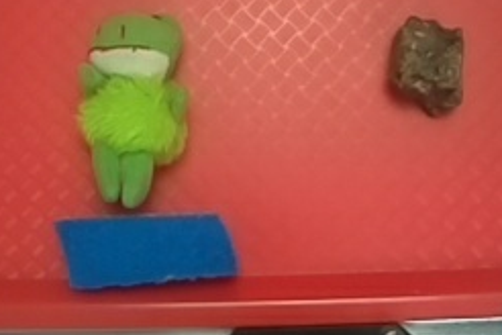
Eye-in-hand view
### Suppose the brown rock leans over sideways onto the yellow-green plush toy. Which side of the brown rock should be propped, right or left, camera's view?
Left.

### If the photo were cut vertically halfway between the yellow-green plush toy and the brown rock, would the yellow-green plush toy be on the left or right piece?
Left.

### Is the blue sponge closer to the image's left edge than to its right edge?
Yes.

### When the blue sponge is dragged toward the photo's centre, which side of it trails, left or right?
Left.

